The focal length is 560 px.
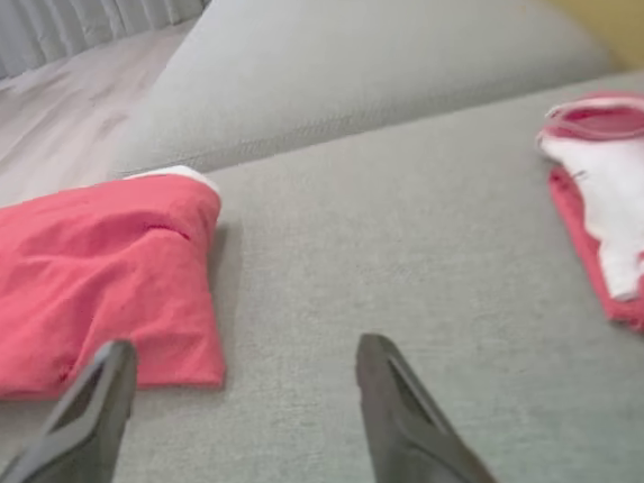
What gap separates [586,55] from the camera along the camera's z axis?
0.575 m

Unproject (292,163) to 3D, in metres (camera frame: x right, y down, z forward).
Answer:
(-0.021, -0.053, 0.392)

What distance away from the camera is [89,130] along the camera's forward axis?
199.0cm

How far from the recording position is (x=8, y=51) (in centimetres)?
347.7

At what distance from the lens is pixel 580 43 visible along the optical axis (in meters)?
0.586

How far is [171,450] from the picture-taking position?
189 mm

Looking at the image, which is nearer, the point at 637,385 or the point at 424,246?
the point at 637,385

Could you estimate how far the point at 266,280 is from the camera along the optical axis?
266mm

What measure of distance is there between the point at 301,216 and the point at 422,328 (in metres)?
0.117

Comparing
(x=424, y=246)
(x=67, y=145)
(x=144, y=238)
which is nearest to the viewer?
(x=144, y=238)

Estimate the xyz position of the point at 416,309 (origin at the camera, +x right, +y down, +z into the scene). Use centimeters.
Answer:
(3.8, 2.8, 23.1)

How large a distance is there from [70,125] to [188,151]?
1767mm

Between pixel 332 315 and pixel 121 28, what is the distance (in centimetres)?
371.9

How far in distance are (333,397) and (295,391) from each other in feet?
0.049

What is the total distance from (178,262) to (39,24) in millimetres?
3872

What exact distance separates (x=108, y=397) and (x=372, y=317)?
15.7cm

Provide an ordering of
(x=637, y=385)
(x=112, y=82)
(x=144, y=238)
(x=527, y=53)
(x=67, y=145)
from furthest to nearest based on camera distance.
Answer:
(x=112, y=82), (x=67, y=145), (x=527, y=53), (x=144, y=238), (x=637, y=385)

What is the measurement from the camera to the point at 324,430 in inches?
7.37

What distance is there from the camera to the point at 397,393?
91mm

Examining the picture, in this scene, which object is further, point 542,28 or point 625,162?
point 542,28

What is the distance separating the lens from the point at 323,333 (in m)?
0.228

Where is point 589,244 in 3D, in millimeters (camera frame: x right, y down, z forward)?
(104, 2, 234)

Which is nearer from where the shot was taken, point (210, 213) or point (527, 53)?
point (210, 213)
